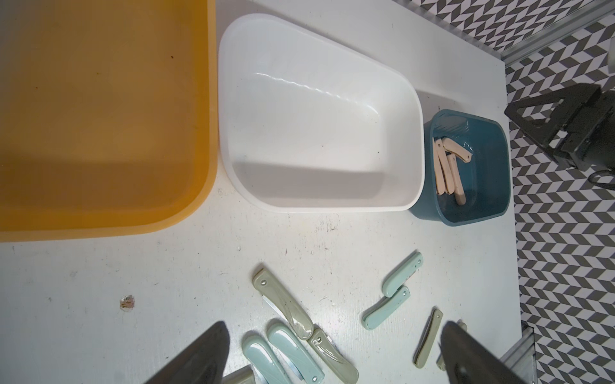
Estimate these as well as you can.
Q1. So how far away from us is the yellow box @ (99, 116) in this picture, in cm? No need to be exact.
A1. Approximately 18 cm.

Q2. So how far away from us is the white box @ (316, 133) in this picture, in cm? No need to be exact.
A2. Approximately 28 cm.

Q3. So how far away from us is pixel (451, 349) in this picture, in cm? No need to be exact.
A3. Approximately 9 cm.

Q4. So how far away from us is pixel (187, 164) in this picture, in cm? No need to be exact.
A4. Approximately 21 cm.

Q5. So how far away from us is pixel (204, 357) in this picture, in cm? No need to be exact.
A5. Approximately 8 cm.

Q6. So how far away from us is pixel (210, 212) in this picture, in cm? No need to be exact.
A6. Approximately 22 cm.

